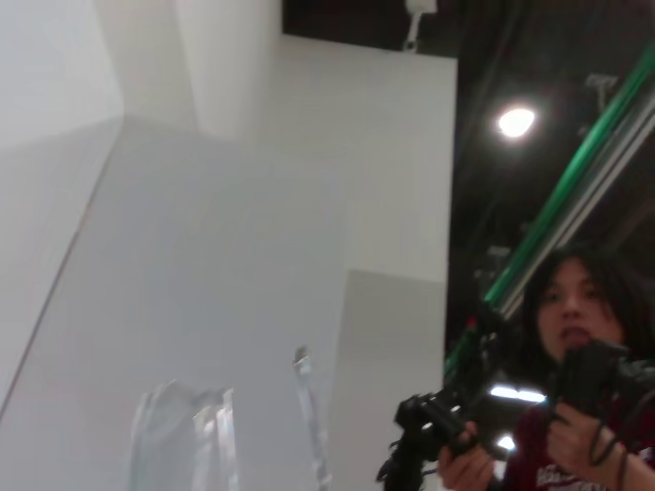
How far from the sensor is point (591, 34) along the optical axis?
422.9cm

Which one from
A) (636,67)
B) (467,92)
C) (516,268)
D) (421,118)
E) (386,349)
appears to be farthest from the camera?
(516,268)

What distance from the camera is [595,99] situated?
468.6cm

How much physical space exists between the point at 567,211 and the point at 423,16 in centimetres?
254.6

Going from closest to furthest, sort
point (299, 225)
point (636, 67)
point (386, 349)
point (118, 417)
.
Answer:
point (118, 417), point (299, 225), point (386, 349), point (636, 67)

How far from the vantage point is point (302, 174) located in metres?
1.054

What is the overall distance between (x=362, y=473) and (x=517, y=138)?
3998mm

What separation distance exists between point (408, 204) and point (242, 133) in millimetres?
719

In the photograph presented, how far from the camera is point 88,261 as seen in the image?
87.5cm

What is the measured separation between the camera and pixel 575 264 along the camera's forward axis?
1.228 metres

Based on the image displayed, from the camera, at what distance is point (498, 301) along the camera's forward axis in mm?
6272

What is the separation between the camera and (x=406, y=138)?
2725 millimetres

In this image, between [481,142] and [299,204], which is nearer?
[299,204]

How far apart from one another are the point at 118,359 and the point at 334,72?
2.336 m

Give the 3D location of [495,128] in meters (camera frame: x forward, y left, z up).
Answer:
(5.210, -1.455, 1.002)

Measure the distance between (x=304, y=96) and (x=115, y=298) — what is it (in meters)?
2.096

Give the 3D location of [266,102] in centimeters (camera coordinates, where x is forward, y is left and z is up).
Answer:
(273.2, 23.7, 63.9)

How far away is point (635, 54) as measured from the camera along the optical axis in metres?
4.277

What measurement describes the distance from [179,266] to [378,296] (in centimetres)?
143.2

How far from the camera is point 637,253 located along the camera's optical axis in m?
5.602

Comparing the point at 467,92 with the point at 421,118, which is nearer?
the point at 421,118

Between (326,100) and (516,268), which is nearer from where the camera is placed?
(326,100)

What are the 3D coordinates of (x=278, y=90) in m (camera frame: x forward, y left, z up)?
(2.806, 0.188, 0.712)
